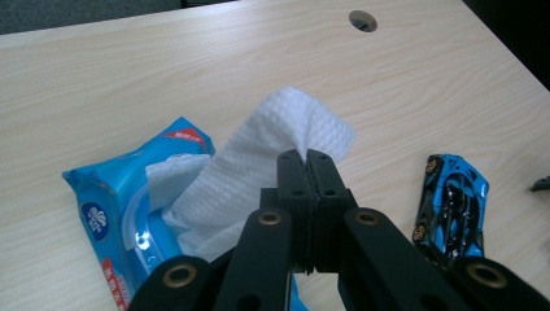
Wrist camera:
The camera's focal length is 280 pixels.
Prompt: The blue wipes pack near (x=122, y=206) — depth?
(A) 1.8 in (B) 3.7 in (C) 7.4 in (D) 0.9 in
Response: C

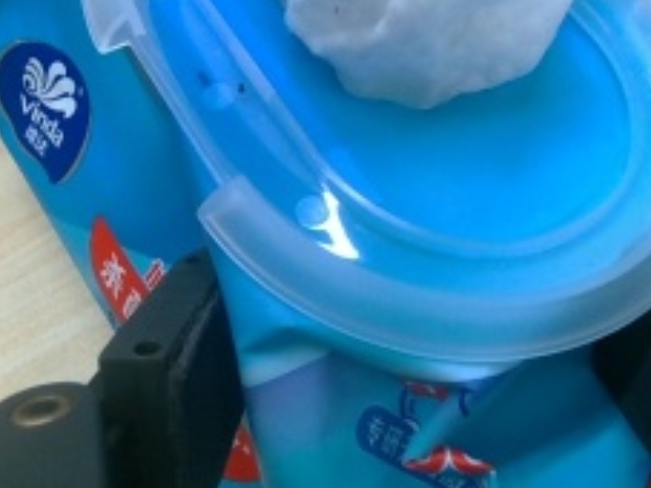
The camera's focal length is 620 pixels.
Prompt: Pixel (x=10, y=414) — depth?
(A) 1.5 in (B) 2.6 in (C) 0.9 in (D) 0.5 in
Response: B

